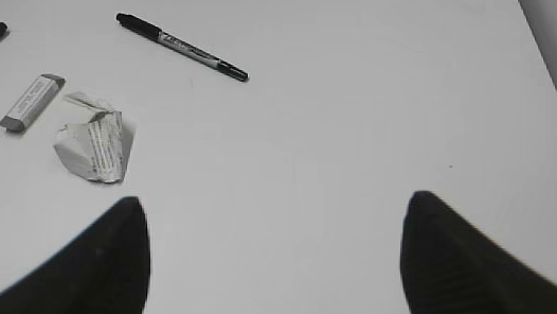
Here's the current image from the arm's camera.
Aligning the TCP with the pen at pixel <132, 23> requires a shift to the left.
The forward distance from the fingertips along the gripper's pointing direction to the pen at pixel <132, 23> is 37.4 centimeters.
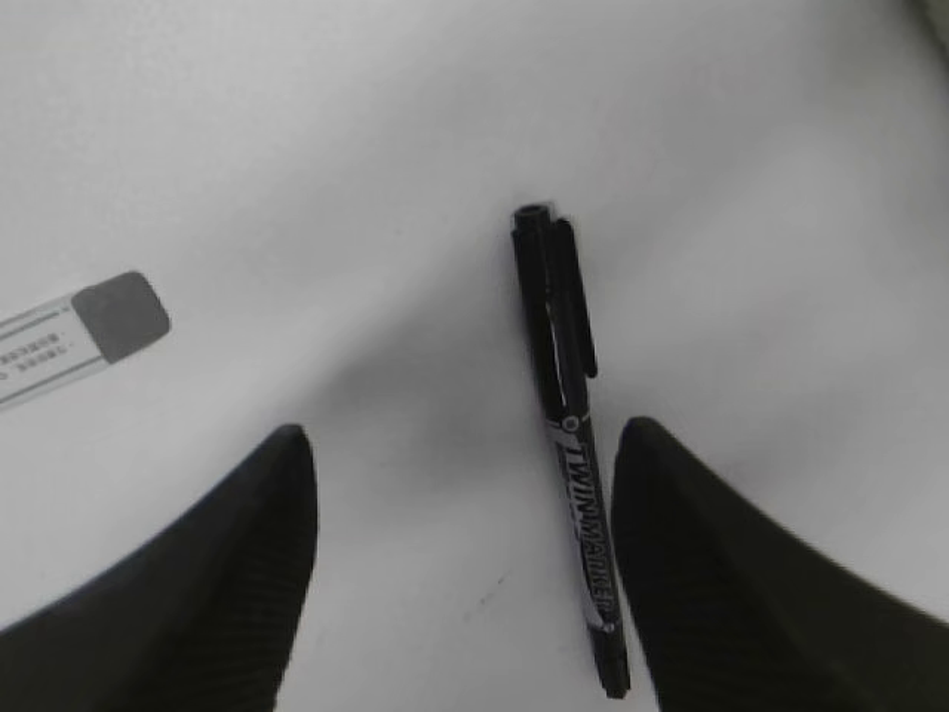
Aligning the TCP with the pen requires a shift to the right.
The forward distance from the fingertips along the gripper's pointing direction to the pen is 4.3 centimeters.
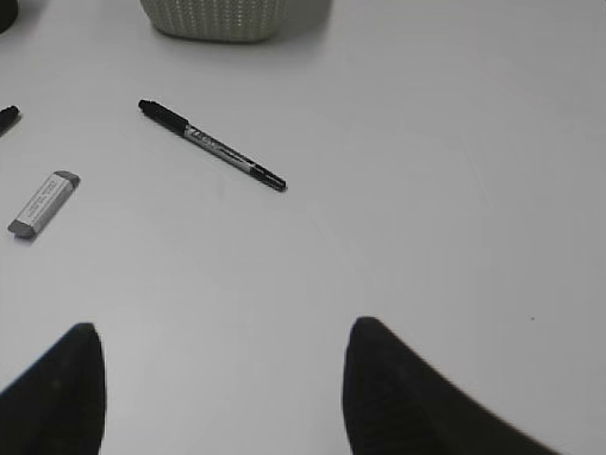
Aligning the TCP with the pen at pixel <157, 112> requires a shift to the left.
The forward distance from the fingertips along the gripper's pointing direction to the pen at pixel <157, 112> is 36.2 centimeters.
